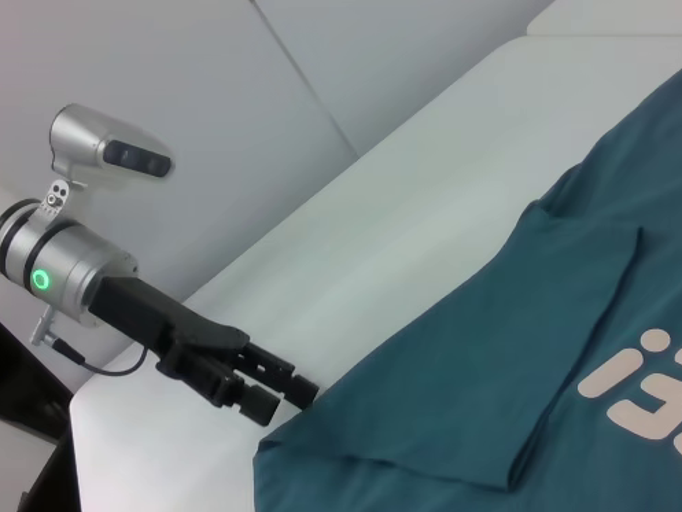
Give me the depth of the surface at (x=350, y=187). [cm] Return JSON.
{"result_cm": 83.4}
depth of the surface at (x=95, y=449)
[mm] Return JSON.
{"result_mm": 710}
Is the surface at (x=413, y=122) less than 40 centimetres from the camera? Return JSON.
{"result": false}
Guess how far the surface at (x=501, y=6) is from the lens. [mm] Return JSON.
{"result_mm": 925}
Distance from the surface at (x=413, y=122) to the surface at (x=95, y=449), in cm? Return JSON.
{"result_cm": 44.4}
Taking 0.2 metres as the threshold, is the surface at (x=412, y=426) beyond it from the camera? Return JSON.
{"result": true}
